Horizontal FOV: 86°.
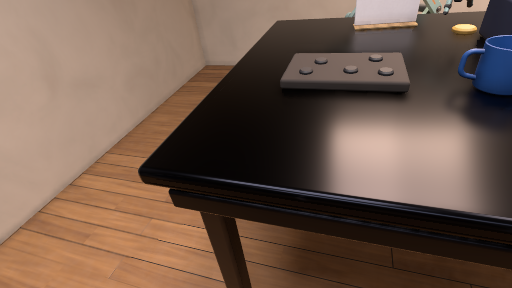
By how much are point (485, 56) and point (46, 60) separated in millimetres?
1932

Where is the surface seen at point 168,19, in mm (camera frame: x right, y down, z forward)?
(-796, -1133, 2507)

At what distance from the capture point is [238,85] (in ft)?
2.515

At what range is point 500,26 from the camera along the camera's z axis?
29.11 inches

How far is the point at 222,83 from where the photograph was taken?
79.0cm

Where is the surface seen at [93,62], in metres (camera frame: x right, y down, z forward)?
(-1.074, -0.539, 1.821)

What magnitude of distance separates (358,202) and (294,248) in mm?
889

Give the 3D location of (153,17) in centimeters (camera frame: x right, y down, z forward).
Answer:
(-86.3, -106.5, 232.0)

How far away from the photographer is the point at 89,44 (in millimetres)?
1782

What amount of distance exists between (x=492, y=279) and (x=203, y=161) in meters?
1.190

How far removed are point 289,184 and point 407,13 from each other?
37.26 inches

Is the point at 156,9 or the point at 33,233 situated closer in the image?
the point at 33,233

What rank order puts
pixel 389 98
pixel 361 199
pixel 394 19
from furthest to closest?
pixel 394 19, pixel 389 98, pixel 361 199

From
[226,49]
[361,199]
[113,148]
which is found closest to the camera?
[361,199]

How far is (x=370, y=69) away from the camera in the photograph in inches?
27.06

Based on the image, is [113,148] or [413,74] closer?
[413,74]

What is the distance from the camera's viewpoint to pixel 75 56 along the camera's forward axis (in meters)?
1.699

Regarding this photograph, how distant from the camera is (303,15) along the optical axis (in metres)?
2.590

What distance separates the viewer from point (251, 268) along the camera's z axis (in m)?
1.155

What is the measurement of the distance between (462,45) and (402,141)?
22.01 inches

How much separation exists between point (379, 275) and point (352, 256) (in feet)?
0.384

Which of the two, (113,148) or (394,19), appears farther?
(113,148)

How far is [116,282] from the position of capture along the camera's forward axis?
1.172 metres
